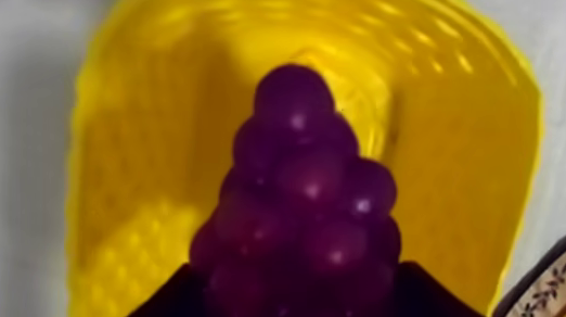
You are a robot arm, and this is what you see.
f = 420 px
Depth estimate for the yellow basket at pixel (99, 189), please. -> Roughly 17.9 cm.
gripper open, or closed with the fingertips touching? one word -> Open
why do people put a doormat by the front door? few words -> To wipe dirt off shoes
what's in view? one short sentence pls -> A bunch of purple grapes between dark gripper fingers, a yellow basket, a pale surface and the edge of something with a leafy pattern.
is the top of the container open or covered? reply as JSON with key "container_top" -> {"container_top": "open"}
